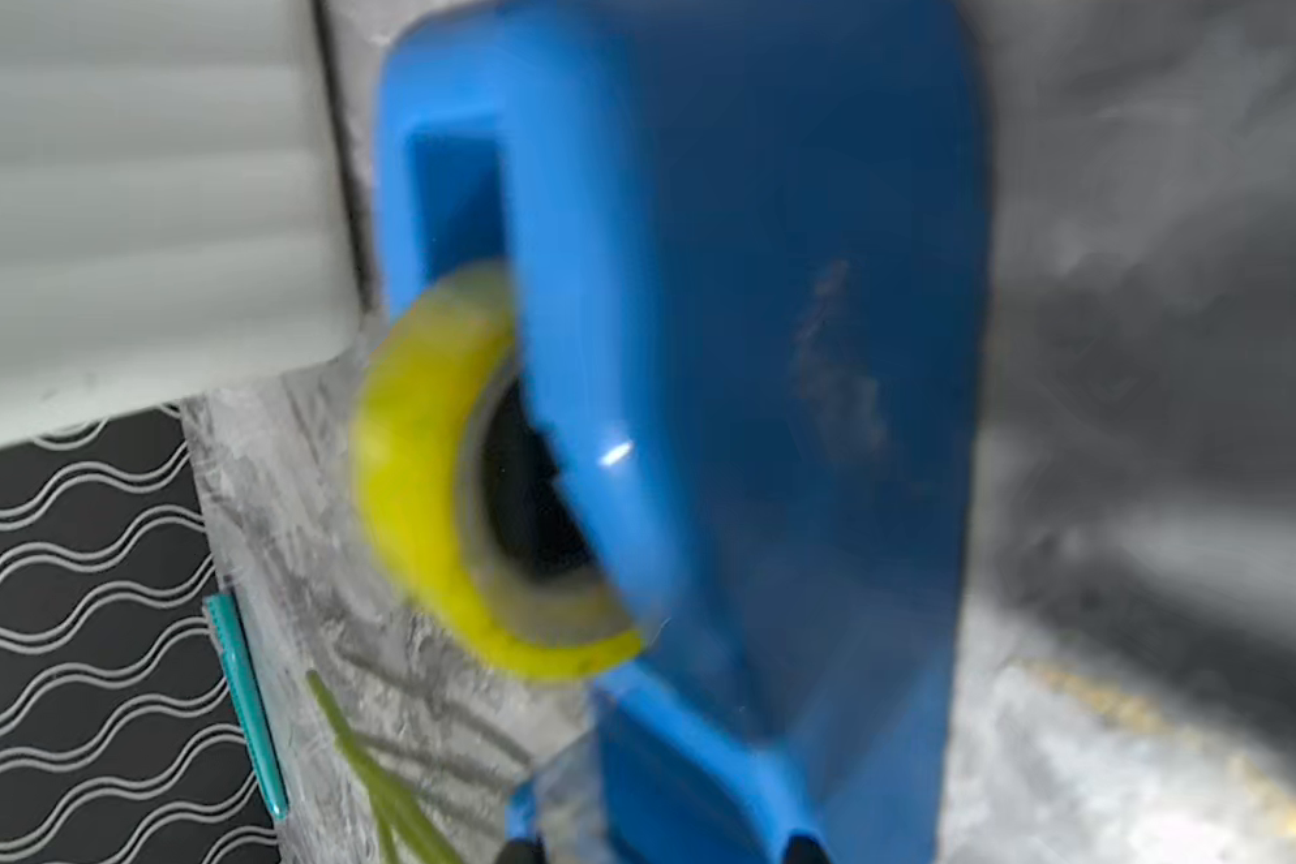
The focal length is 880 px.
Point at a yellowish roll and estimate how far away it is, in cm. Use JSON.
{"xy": [472, 531], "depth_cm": 8.7}
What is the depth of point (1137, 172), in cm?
8.4
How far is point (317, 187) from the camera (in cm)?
23.4
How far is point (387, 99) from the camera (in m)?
0.099
